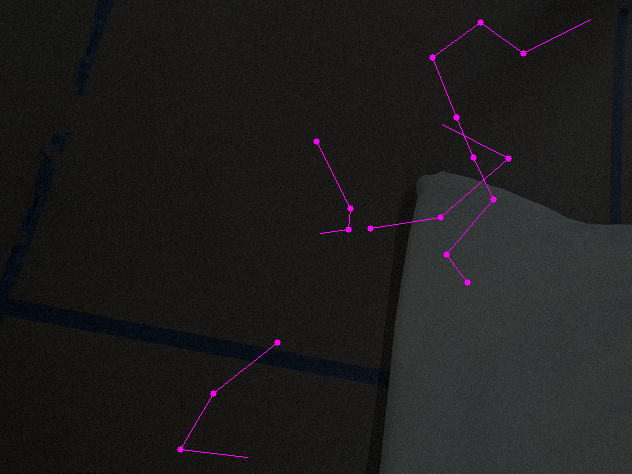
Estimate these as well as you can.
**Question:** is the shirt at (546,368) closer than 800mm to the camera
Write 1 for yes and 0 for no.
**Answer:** 1

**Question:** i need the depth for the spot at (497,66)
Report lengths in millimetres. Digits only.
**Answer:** 429

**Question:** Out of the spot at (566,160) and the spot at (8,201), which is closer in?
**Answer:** spot at (8,201)

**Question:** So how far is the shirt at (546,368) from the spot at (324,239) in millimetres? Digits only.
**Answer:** 175

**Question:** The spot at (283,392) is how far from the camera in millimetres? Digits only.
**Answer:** 335

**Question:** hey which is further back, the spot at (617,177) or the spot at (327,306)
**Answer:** spot at (617,177)

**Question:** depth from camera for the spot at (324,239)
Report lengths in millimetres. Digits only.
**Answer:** 367

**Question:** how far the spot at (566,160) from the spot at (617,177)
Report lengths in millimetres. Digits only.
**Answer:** 44

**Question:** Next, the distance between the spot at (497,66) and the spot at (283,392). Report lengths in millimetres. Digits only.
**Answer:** 297

